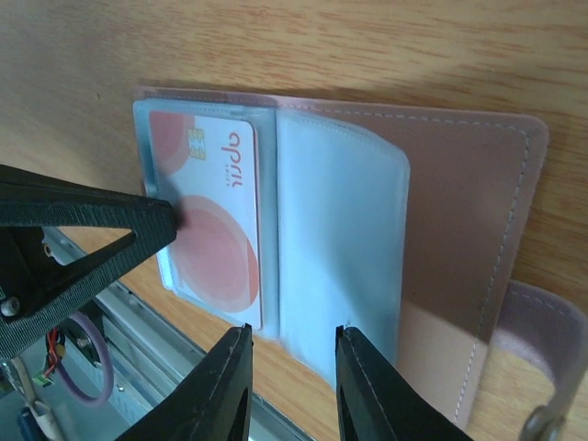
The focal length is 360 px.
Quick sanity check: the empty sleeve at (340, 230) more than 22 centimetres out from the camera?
No
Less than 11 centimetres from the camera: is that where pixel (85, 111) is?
No
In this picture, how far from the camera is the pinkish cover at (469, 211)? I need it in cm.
9.4 centimetres
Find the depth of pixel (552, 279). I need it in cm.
8.7 centimetres
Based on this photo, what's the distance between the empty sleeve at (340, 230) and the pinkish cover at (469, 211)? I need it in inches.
1.4 inches
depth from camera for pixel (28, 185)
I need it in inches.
5.3 inches
